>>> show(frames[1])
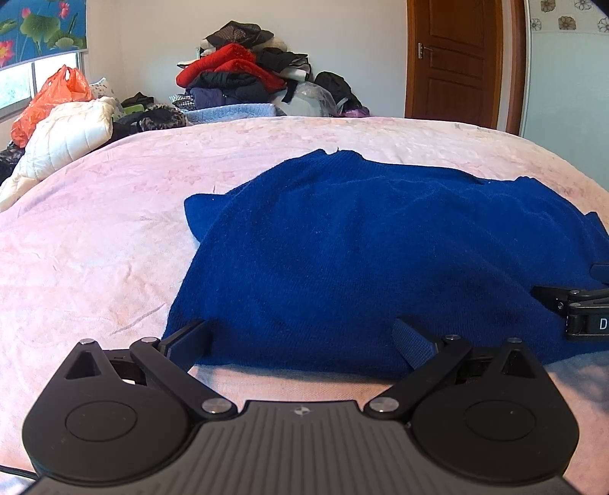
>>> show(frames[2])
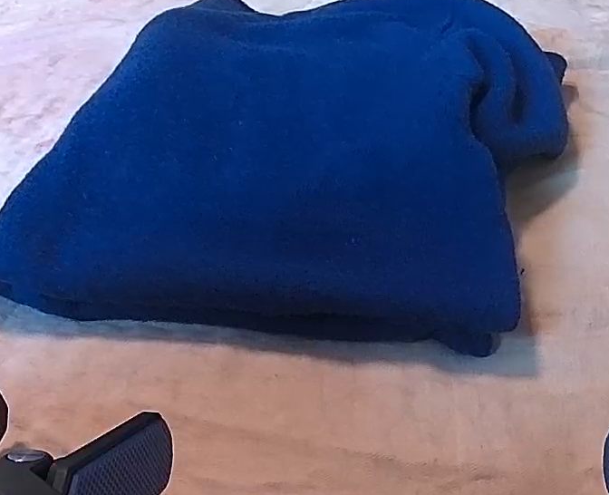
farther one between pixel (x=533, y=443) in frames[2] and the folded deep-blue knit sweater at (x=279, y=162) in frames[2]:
folded deep-blue knit sweater at (x=279, y=162) in frames[2]
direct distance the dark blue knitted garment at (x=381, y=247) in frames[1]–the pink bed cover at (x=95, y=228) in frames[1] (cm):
28
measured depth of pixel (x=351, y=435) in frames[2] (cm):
19
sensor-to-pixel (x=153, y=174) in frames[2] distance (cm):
26
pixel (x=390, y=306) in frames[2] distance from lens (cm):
20
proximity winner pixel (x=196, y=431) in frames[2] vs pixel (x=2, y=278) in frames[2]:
pixel (x=196, y=431) in frames[2]
